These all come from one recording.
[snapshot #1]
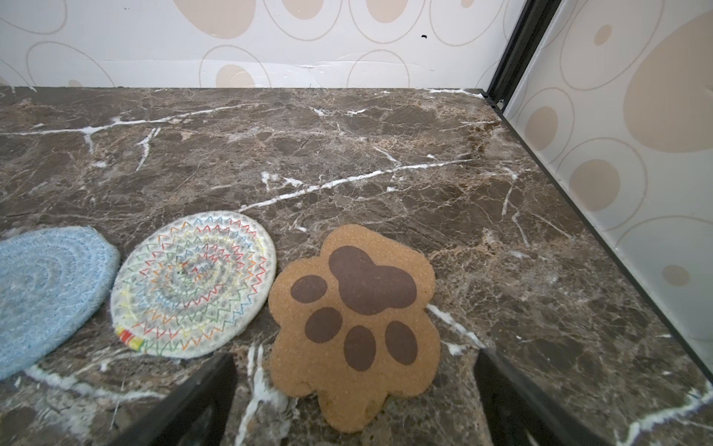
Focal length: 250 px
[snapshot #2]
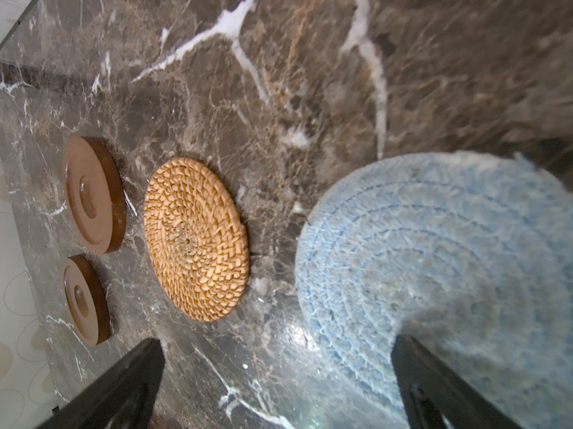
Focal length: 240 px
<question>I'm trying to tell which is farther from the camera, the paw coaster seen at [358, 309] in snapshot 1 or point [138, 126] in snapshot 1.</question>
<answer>Point [138, 126] in snapshot 1</answer>
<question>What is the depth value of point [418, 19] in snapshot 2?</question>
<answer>~83 mm</answer>
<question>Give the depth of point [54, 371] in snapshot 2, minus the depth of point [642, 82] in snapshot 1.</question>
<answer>254 mm</answer>
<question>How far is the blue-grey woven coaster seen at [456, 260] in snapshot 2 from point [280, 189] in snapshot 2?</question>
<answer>~76 mm</answer>
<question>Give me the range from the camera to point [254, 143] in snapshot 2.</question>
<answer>~126 mm</answer>
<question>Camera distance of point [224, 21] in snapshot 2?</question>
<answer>~123 mm</answer>
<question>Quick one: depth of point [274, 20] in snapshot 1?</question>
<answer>~337 mm</answer>
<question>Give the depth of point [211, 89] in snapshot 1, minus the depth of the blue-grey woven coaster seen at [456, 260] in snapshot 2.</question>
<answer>264 mm</answer>
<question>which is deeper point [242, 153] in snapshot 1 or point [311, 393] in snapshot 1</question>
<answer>Point [242, 153] in snapshot 1</answer>
